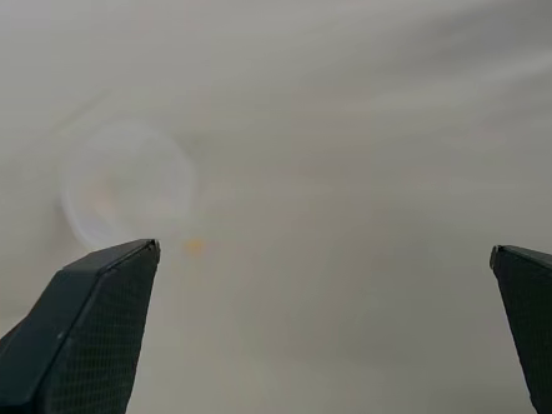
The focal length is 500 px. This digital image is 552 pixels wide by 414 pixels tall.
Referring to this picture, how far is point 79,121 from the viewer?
335 millimetres

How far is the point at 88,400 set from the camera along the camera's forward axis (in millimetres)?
66

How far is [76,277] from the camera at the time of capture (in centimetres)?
7.4

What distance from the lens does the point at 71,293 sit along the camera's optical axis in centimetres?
7.0

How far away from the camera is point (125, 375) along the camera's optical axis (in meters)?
0.08

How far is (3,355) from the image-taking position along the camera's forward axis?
6.1cm

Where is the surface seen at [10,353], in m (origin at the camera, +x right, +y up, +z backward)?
(-0.033, -0.018, -0.061)

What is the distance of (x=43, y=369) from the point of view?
5.9 centimetres

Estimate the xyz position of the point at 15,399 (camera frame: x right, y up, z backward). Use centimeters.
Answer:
(-3.0, -2.2, -5.6)

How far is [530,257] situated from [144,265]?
0.07m

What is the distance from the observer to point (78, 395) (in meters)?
0.06

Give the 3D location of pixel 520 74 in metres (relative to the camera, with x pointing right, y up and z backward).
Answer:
(0.132, 0.072, -0.264)

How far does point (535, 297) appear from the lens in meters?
0.09
